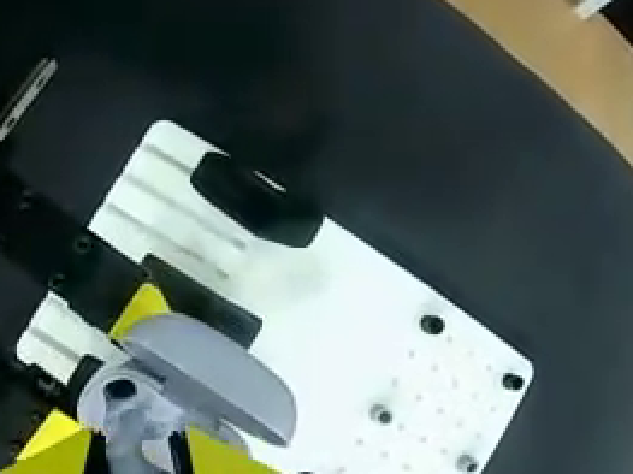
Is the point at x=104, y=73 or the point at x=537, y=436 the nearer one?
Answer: The point at x=104, y=73
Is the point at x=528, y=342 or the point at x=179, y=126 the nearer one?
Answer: The point at x=179, y=126
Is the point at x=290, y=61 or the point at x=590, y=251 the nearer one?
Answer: The point at x=290, y=61
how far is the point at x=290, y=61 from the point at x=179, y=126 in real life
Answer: 81 mm
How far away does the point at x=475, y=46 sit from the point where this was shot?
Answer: 346 mm
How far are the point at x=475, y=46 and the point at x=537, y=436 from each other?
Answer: 282 mm
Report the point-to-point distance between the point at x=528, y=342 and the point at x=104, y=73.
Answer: 329 mm
